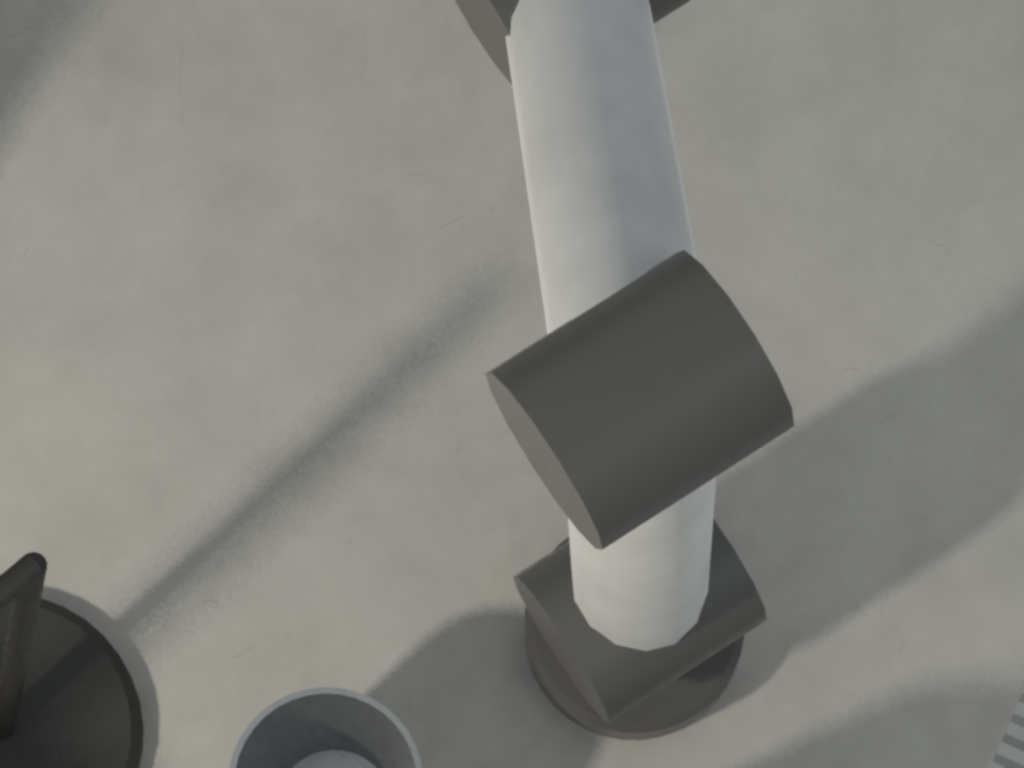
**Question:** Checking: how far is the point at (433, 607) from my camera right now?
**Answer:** The point at (433, 607) sits about 2.01 meters away.

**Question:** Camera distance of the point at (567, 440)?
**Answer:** Its depth is about 1.52 meters.

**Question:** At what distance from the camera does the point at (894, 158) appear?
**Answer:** 2.06 meters from the camera.

